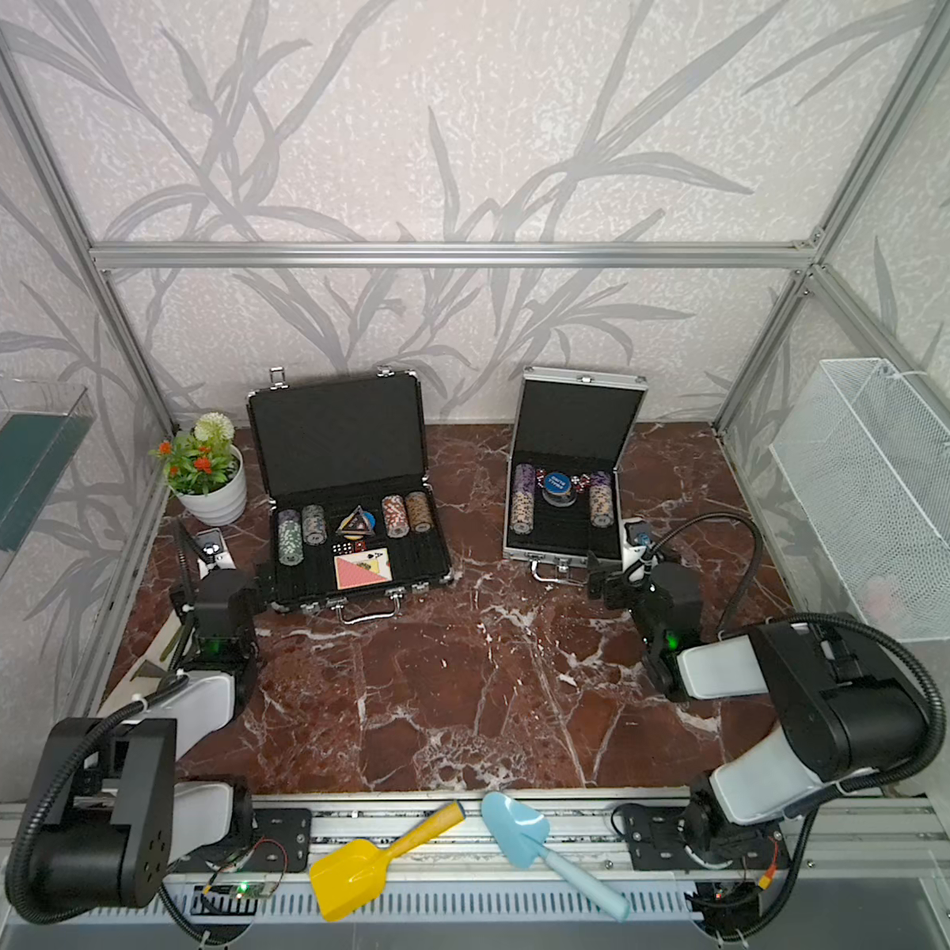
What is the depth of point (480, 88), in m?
0.80
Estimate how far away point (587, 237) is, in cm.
96.4
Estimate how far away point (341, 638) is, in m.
0.93
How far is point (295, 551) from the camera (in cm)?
98.9
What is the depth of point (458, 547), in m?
1.04
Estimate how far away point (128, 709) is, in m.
0.49
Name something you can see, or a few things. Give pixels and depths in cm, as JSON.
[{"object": "silver aluminium poker case", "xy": [570, 439], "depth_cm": 106.6}, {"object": "pink object in basket", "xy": [875, 592], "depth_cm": 75.3}, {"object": "potted plant red flowers", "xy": [203, 462], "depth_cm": 96.3}, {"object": "yellow toy shovel", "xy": [349, 876], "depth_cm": 72.0}]
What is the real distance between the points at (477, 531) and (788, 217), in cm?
72.3
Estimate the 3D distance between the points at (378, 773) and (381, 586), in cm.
27.5
